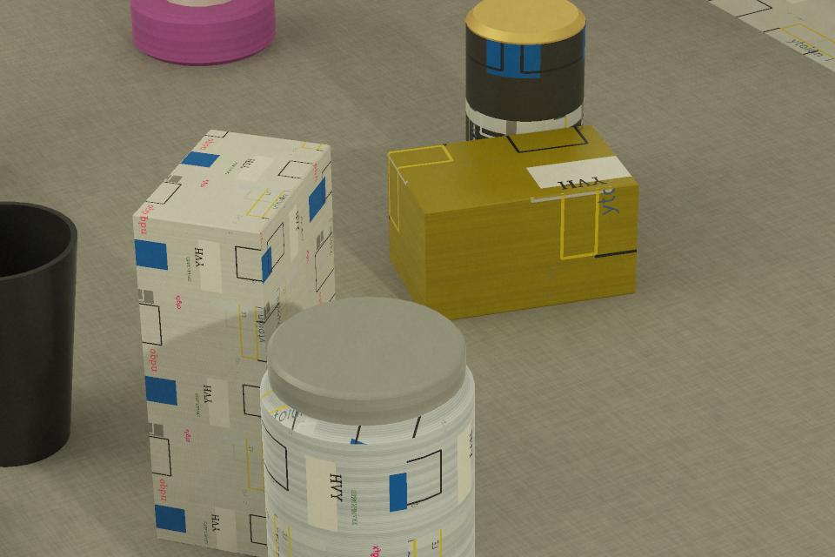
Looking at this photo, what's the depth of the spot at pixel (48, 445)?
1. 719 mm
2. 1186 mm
2
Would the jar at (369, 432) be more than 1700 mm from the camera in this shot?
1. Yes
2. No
2
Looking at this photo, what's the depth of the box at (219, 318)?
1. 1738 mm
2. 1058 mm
2
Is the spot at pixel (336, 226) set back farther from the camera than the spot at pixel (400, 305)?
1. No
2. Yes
2
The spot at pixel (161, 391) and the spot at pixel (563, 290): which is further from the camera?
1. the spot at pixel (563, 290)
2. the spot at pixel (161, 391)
1
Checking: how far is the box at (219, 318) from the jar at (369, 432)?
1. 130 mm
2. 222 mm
1
